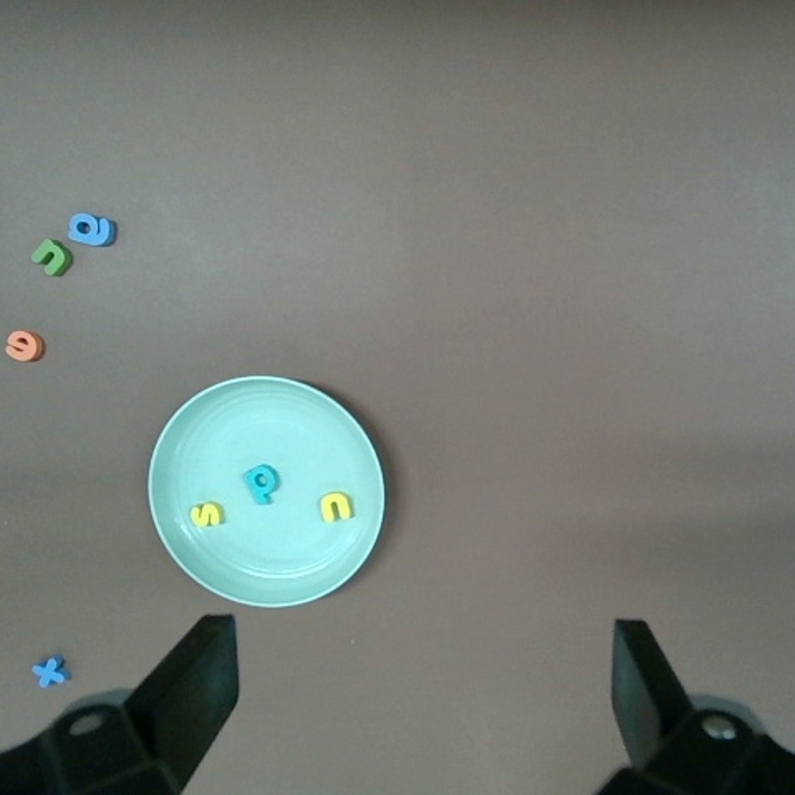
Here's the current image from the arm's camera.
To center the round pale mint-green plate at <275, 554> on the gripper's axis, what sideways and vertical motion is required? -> Left 15.9 cm / down 12.1 cm
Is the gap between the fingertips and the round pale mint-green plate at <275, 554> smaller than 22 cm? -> No
